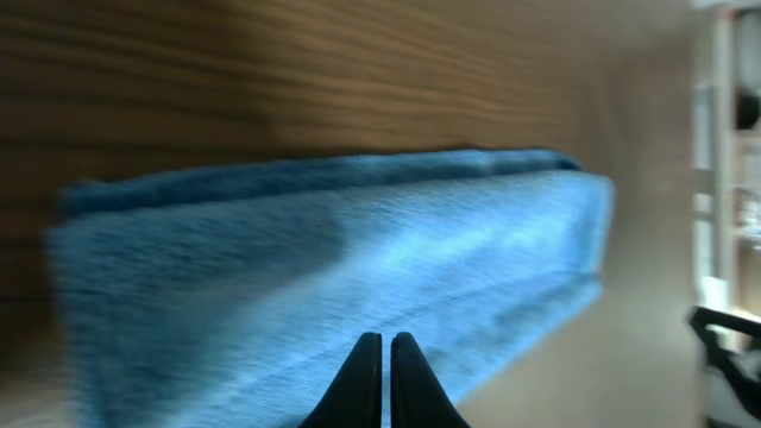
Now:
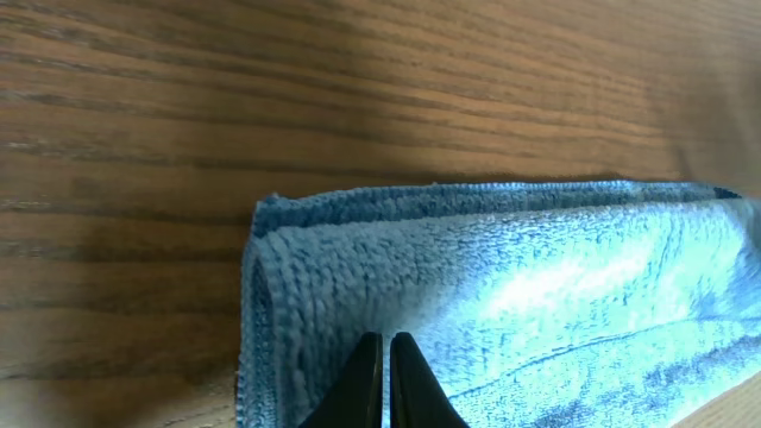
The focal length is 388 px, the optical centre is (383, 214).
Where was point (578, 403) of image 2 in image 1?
[432, 349]
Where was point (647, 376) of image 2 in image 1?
[496, 318]
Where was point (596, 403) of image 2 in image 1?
[449, 346]
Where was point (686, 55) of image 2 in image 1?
[538, 40]
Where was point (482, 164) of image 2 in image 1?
[342, 139]
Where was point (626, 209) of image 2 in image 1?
[472, 184]
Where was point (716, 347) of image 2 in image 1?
[550, 291]
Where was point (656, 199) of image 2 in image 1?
[504, 170]
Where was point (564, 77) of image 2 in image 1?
[424, 58]
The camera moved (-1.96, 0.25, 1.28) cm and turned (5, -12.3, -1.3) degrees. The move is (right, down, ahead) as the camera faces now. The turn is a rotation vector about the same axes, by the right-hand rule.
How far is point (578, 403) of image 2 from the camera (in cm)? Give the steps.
Same point in image 1: (432, 349)
Lens distortion: small
With the camera's turn undone = (432, 349) rotated by (-5, 12.3, 1.3) degrees = (520, 399)
Disparity in x = 520 − 578 = -58 px
Pixels from centre = 520 − 383 = 137 px
Depth = (focal length × move right − pixels from centre × move ahead) ÷ disparity = (388 × (-1.96) − 137 × 1.28) ÷ (-58) = (-760.48 − 175.36) ÷ (-58) = -935.84 ÷ (-58) = 16.1 cm
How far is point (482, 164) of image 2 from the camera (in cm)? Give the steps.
Same point in image 1: (342, 139)
Lens distortion: small
With the camera's turn undone = (342, 139) rotated by (-5, 12.3, 1.3) degrees = (427, 174)
Disparity in x = 427 − 482 = -55 px
Pixels from centre = 427 − 383 = 44 px
Depth = (focal length × move right − pixels from centre × move ahead) ÷ disparity = (388 × (-1.96) − 44 × 1.28) ÷ (-55) = (-760.48 − 56.32) ÷ (-55) = -816.8 ÷ (-55) = 14.9 cm
